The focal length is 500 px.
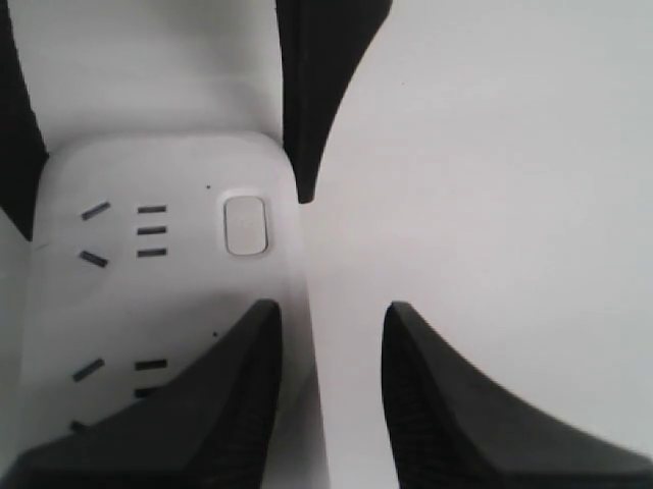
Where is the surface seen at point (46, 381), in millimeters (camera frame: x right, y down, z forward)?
(-63, 36, 115)

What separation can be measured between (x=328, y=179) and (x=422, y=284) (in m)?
0.048

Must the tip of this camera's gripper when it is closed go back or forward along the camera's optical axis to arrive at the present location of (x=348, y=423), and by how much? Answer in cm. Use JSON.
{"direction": "forward", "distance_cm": 2.8}

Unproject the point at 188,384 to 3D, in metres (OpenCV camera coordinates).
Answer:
(-0.021, 0.025, 0.078)

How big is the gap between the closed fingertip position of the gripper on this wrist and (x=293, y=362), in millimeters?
11

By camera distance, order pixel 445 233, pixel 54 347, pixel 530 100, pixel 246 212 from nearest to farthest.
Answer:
pixel 54 347
pixel 246 212
pixel 445 233
pixel 530 100

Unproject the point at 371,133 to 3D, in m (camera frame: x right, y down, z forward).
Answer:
(0.017, -0.032, 0.184)

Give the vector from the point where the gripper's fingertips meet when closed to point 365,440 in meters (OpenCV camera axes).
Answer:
(0.010, 0.030, 0.028)

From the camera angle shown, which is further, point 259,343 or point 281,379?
point 281,379

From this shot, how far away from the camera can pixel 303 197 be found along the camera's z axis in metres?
0.161

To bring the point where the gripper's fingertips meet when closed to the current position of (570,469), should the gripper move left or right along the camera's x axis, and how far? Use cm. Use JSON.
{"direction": "right", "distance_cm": 2.4}

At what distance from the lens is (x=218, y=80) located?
0.596ft

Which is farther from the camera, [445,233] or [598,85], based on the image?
[598,85]

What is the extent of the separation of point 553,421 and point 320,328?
9.3cm

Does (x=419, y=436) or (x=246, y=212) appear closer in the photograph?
(x=419, y=436)

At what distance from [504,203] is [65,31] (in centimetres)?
16.8

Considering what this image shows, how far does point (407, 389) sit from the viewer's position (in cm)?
9.2

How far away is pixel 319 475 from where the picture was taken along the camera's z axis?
12.0cm

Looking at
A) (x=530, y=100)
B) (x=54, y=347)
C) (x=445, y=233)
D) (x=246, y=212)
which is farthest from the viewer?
(x=530, y=100)

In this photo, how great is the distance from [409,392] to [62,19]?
175 mm

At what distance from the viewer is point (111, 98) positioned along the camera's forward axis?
0.173m

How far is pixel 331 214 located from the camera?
17.0cm

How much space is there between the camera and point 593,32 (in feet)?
0.714

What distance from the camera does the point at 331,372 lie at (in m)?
0.153

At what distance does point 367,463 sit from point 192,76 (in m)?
0.140

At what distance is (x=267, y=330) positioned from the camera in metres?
0.102

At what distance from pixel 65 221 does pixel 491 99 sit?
155 mm
